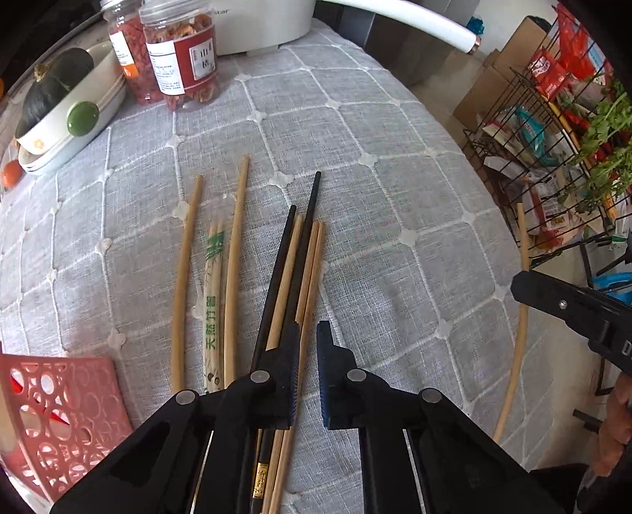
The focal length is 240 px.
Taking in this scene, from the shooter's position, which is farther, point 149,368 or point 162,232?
point 162,232

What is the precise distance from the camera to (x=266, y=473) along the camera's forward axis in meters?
0.109

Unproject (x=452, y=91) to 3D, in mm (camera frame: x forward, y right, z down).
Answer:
(836, 739, -903)

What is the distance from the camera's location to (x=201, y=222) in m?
0.151

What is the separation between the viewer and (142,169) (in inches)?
6.07

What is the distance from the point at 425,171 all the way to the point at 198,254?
0.635ft

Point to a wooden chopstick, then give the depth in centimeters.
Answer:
(314, 273), 14.8 centimeters

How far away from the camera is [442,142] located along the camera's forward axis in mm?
199

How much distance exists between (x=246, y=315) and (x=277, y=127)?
0.151 metres

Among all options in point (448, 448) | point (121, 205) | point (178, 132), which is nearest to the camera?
point (448, 448)

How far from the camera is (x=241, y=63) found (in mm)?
198

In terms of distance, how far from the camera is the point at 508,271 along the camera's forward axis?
0.551ft

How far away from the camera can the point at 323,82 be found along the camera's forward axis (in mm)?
201

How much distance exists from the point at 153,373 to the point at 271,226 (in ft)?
0.413

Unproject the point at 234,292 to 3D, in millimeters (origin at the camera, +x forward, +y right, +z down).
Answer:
(137, -44, 15)

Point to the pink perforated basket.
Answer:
(59, 407)

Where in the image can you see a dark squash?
(47,95)

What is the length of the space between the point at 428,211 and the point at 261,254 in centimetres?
13.3

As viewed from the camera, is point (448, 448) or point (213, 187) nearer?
point (448, 448)

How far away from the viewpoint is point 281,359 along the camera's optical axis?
0.292ft
